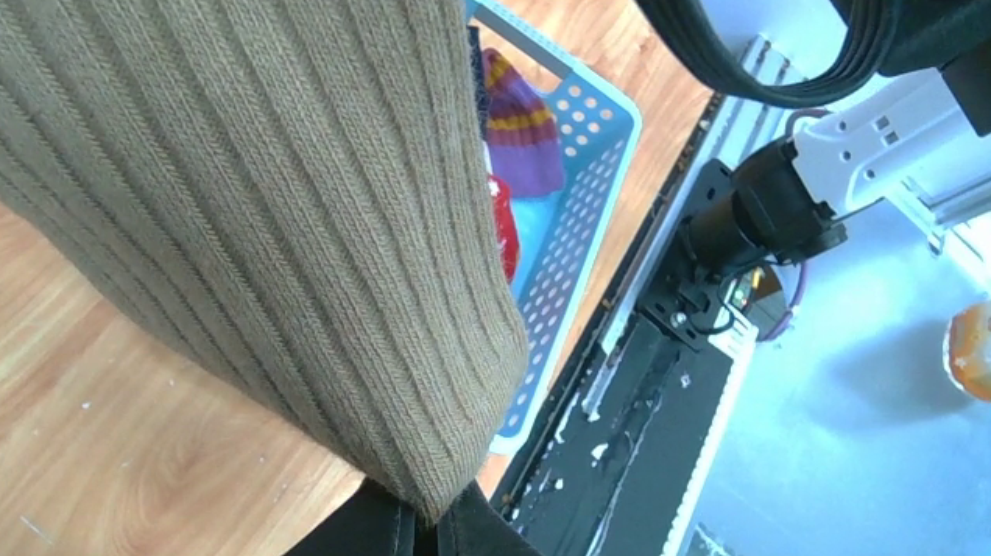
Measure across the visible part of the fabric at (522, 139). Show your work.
Physical span ≈ 10.1 cm
Edge pixels: (507, 59), (534, 196)
Span in pixels = √((534 − 507)² + (196 − 59)²) = 140 px
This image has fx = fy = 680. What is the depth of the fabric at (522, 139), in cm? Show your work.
Distance = focal length × physical span ÷ span in pixels = 680 × 10.1 ÷ 140 = 49.1 cm
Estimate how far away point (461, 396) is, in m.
0.103
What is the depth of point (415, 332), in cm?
9.3
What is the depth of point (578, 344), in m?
0.525
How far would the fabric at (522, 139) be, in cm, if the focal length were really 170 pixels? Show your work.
Distance = focal length × physical span ÷ span in pixels = 170 × 10.1 ÷ 140 = 12.3 cm
